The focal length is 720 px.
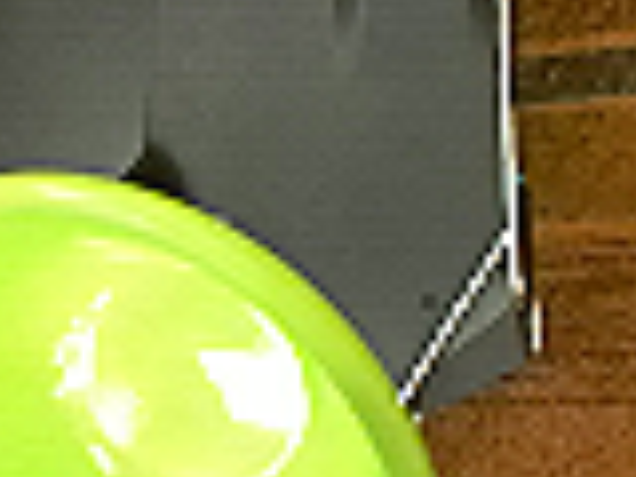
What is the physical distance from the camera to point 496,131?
1.358ft

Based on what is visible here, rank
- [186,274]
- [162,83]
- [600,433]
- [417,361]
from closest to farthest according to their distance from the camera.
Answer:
[186,274]
[417,361]
[162,83]
[600,433]

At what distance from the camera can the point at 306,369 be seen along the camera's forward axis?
4.94 inches

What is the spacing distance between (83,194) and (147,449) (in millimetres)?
69

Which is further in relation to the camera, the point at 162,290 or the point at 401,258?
the point at 401,258

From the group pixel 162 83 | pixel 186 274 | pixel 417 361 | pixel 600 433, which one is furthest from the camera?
pixel 600 433

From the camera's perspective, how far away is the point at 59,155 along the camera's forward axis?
1.688ft

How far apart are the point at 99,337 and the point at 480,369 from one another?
0.296 meters

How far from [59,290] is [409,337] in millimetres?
277

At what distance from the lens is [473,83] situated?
0.422m

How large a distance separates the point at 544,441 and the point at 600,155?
0.270 metres

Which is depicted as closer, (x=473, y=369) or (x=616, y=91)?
(x=473, y=369)

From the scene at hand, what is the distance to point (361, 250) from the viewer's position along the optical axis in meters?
0.421

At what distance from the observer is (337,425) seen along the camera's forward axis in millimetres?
138

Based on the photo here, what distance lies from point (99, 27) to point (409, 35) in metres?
0.239

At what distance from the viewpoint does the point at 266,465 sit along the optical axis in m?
0.151

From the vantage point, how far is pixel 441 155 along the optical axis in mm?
420

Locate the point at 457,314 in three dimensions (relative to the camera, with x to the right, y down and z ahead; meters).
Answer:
(0.076, 0.041, 0.400)

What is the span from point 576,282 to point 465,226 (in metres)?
0.313

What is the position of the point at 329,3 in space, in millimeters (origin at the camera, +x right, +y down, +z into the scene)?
(7, -149, 452)

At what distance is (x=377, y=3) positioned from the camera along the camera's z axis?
44.2 centimetres

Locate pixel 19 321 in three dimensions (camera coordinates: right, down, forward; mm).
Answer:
(-64, 18, 151)

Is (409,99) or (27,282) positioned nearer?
(27,282)
